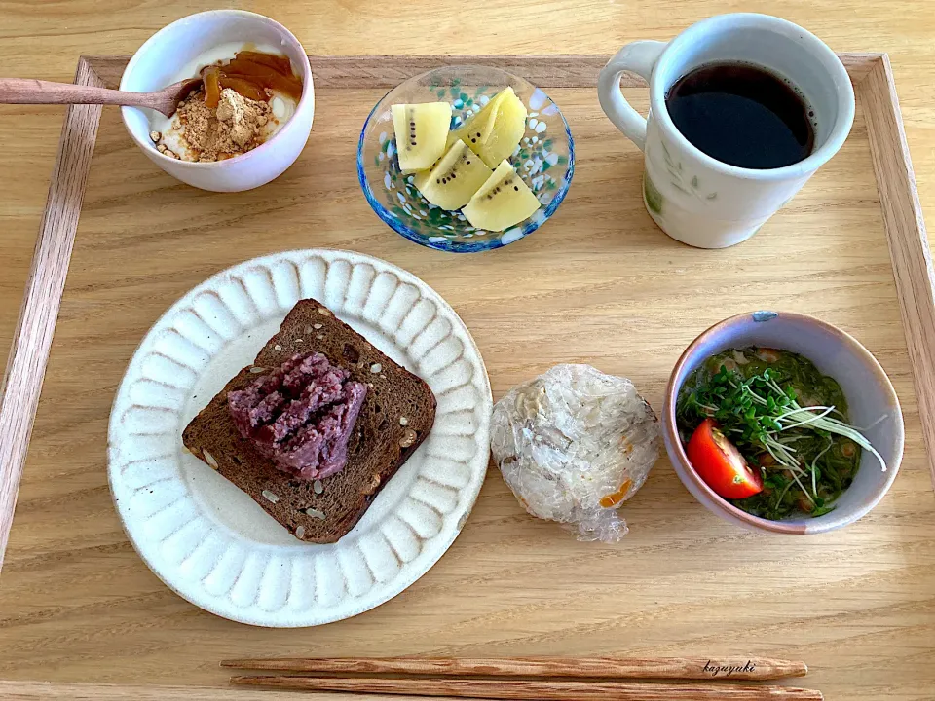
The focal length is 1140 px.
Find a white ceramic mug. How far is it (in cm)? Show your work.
Location: (699, 176)
Endpoints: (649, 211), (806, 32)
Size in the image = sqrt((806 - 649)**2 + (211 - 32)**2) = 238 px
Physical size ~ 10.1 cm
Distance from the camera = focal length * physical size / size in the image = 1140 * 10.1 / 238 = 48.4 cm
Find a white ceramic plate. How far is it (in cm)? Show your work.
Location: (225, 516)
Endpoints: (146, 563), (456, 314)
Size in the image = sqrt((456 - 146)**2 + (563 - 314)**2) = 398 px
Physical size ~ 17.5 cm
Distance from the camera = focal length * physical size / size in the image = 1140 * 17.5 / 398 = 50.1 cm
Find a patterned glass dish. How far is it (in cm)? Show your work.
Location: (465, 100)
Endpoints: (359, 178), (570, 135)
Size in the image = sqrt((570 - 359)**2 + (178 - 135)**2) = 215 px
Physical size ~ 10.2 cm
Distance from the camera = focal length * physical size / size in the image = 1140 * 10.2 / 215 = 54.1 cm
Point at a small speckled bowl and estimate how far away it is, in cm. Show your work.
Location: (830, 362)
Endpoints: (690, 345), (896, 471)
Size in the image = sqrt((896 - 690)**2 + (471 - 345)**2) = 241 px
Physical size ~ 9.9 cm
Distance from the camera = focal length * physical size / size in the image = 1140 * 9.9 / 241 = 46.8 cm
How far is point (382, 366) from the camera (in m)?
0.514
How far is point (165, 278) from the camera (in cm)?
54.5
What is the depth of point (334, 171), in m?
0.561
